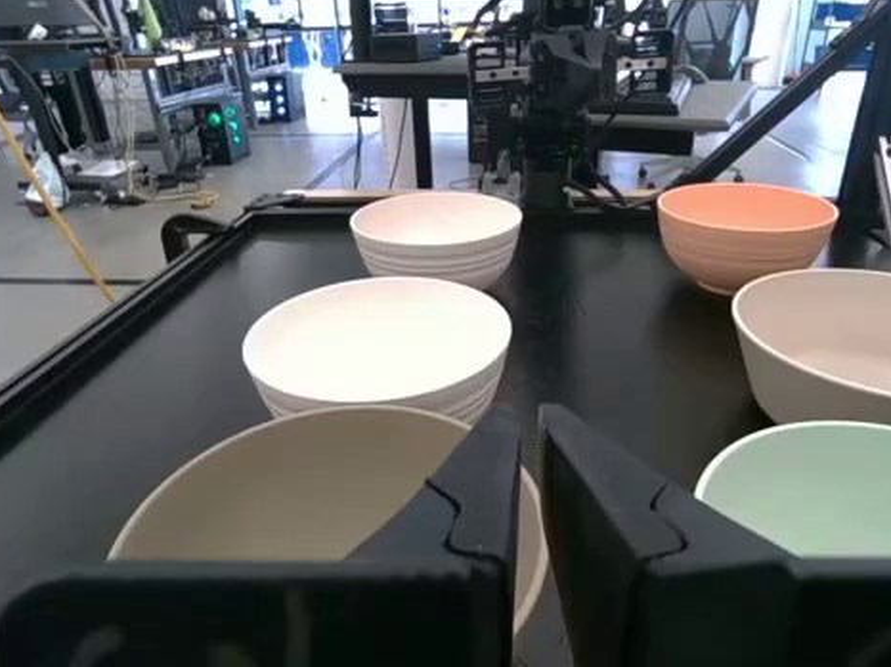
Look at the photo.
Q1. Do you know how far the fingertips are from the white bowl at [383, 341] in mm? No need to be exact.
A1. ~313 millimetres.

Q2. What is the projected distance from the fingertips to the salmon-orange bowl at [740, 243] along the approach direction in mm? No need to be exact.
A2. ~394 millimetres.

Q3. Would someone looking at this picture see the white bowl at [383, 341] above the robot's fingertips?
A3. Yes.

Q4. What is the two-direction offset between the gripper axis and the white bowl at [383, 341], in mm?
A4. 70 millimetres to the left / 94 millimetres down.

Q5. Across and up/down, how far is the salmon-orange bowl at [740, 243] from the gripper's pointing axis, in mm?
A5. 205 millimetres to the right / 50 millimetres down.

